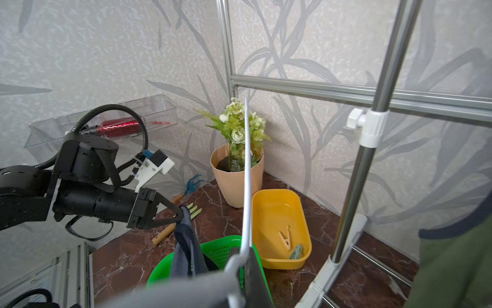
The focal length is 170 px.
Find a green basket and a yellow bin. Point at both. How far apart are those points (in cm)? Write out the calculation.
Green basket: pixel (216, 248), depth ≈ 45.8 cm
Yellow bin: pixel (277, 207), depth ≈ 64.5 cm
Offset in the image plane ≈ 20.9 cm
Depth offset = 64.5 - 45.8 = 18.7 cm
Straight-line distance = √(offset in the image plane² + depth offset²) = √(20.9² + 18.7²) = 28.0 cm
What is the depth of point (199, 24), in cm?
63.2
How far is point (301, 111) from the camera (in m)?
0.584
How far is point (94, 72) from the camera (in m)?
0.498
